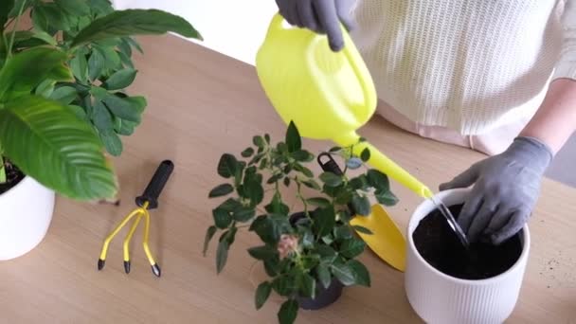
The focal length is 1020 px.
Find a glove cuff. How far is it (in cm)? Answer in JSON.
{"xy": [531, 153], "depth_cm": 157.2}
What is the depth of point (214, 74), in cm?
184.7
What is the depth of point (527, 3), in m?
1.655
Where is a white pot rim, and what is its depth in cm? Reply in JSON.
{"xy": [454, 279], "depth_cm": 133.8}
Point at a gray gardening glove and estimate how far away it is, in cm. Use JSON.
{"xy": [502, 190], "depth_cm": 151.2}
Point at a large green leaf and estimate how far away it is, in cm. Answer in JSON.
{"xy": [135, 26], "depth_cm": 136.3}
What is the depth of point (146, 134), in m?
1.749
